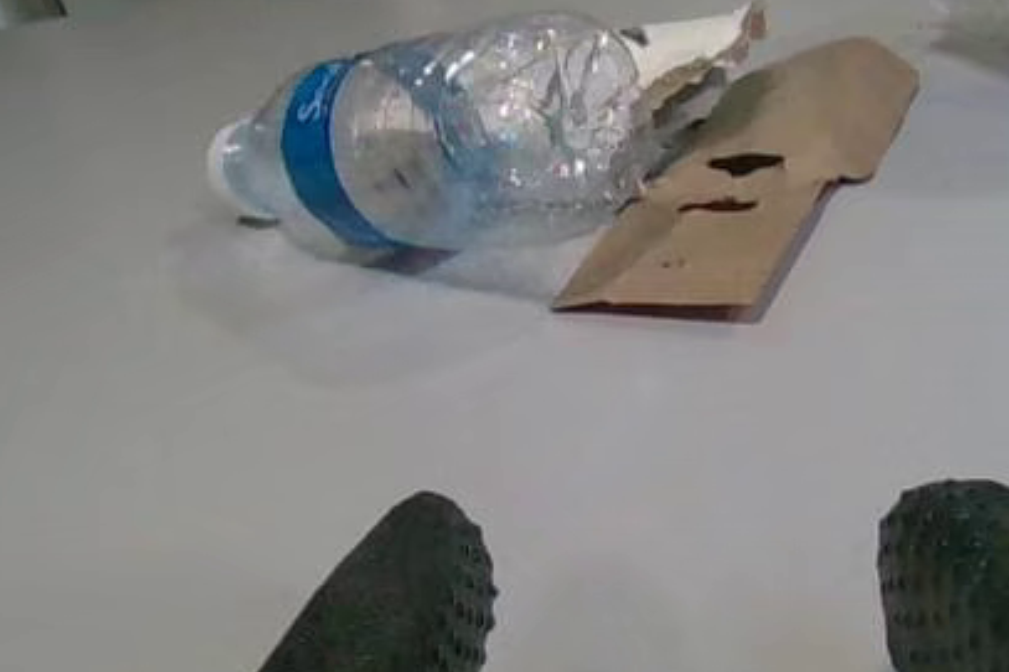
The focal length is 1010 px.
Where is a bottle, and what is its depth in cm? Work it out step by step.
Pixel: (497, 132)
Opposite edges: (406, 43), (452, 249)
Apparent size = sqrt((452 - 406)^2 + (249 - 43)^2) = 211 px
Physical size ≈ 5.1 cm
Depth = focal length * physical size / apparent size = 1010 * 5.1 / 211 = 24.4 cm
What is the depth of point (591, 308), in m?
0.23
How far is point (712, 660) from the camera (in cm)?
14.0
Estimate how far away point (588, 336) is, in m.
0.22
